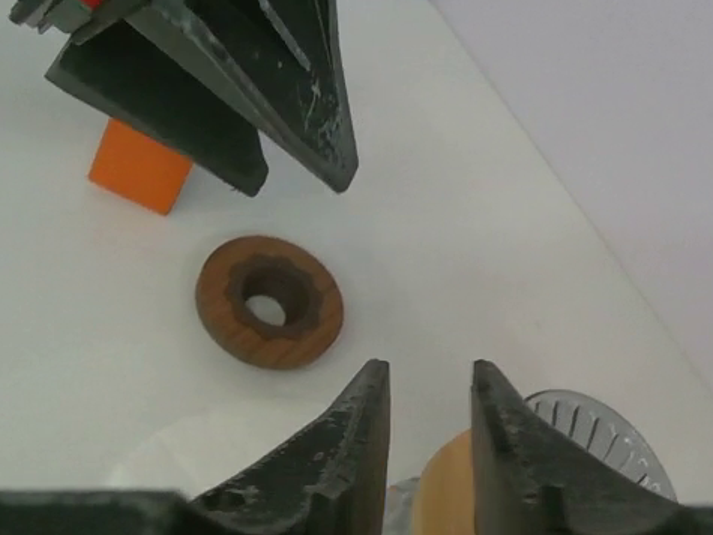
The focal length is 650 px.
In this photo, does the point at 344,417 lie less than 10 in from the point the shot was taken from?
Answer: yep
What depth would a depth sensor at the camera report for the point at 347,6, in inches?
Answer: 29.2 in
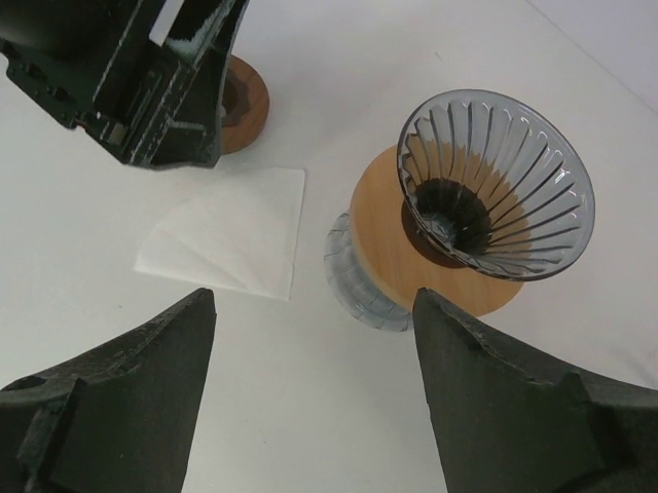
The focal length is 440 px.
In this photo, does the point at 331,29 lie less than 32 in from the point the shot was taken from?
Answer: yep
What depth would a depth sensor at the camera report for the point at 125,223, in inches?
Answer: 13.2 in
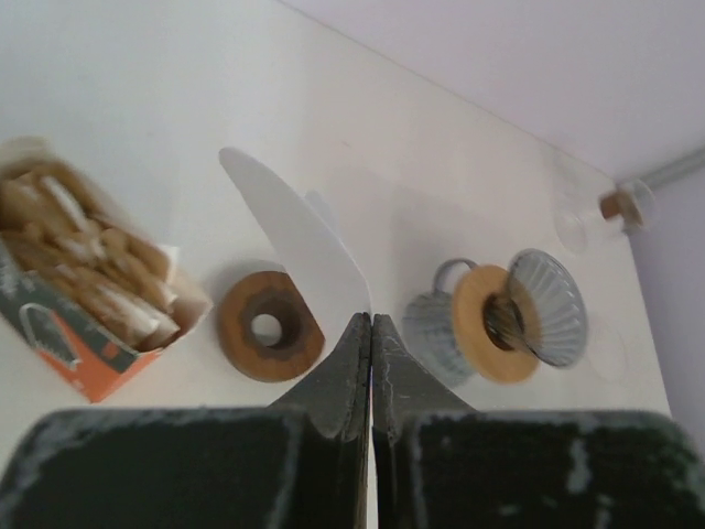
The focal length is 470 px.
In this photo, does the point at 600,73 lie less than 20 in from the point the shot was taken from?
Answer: nope
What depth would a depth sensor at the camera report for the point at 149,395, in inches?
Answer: 14.8 in
